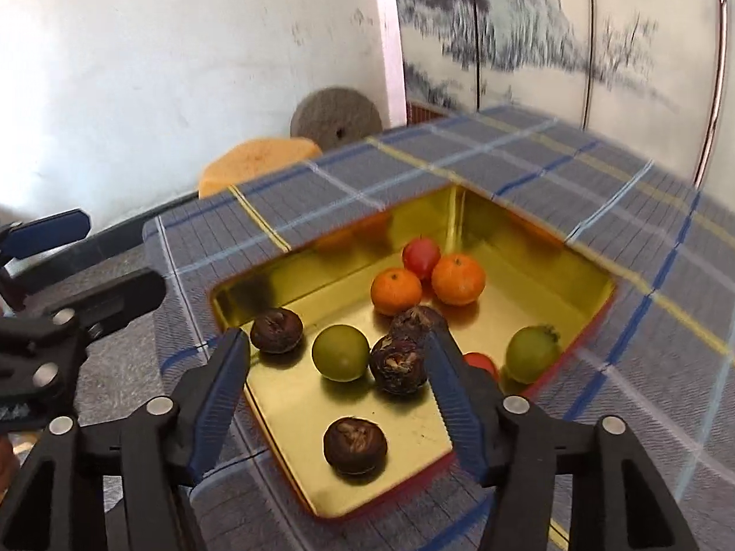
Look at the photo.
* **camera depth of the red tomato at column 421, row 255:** 273 mm
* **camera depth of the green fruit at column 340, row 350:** 208 mm
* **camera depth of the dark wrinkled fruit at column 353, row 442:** 164 mm
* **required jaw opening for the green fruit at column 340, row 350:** 35 mm
